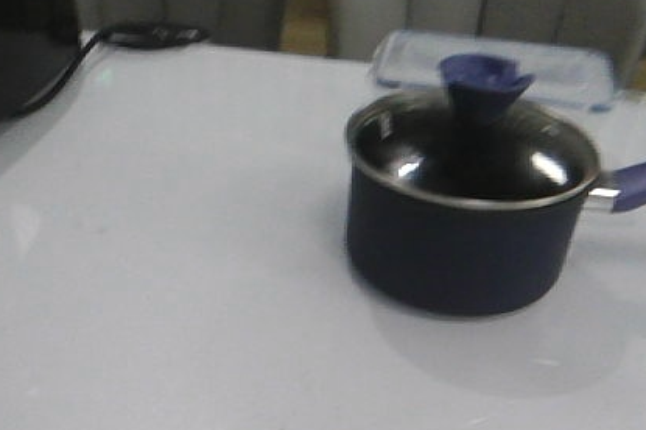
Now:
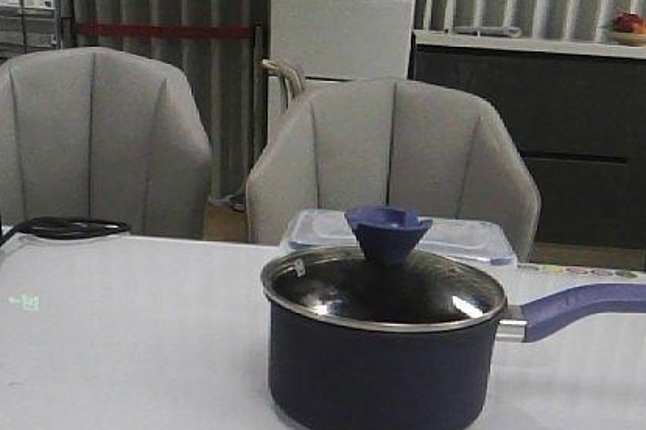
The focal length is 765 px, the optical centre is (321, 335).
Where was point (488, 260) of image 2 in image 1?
[587, 107]
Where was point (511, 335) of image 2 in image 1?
[599, 206]
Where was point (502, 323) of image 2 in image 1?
[591, 194]
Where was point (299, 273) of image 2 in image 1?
[385, 132]
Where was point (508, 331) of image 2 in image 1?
[596, 201]
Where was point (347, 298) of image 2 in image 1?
[433, 166]
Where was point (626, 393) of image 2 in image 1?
out of view
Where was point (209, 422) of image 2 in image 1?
[287, 280]
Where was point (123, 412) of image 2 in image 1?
[206, 264]
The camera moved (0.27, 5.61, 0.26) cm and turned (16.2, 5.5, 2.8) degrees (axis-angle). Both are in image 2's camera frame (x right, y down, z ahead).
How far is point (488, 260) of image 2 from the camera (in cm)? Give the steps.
In image 1: (587, 107)
Lens distortion: small
Without the rotation = (587, 107) rotated by (-16.2, -5.5, -2.8) degrees = (492, 323)
Disparity in y = 323 − 260 = 63 px
Pixels from centre = 323 − 335 = -12 px
Depth = (focal length × move down − pixels from centre × move ahead) / disparity = (765 × 5.61 − (-12) × 0.26) / 63 = (4291.65 − (-3.12)) / 63 = 4294.77 / 63 = 68.2 cm
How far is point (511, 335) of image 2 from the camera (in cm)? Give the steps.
In image 1: (599, 206)
Lens distortion: small
Without the rotation = (599, 206) rotated by (-16.2, -5.5, -2.8) degrees = (515, 413)
Disparity in y = 413 − 335 = 78 px
Pixels from centre = 413 − 335 = 78 px
Depth = (focal length × move down − pixels from centre × move ahead) / disparity = (765 × 5.61 − 78 × 0.26) / 78 = (4291.65 − 20.28) / 78 = 4271.37 / 78 = 54.8 cm
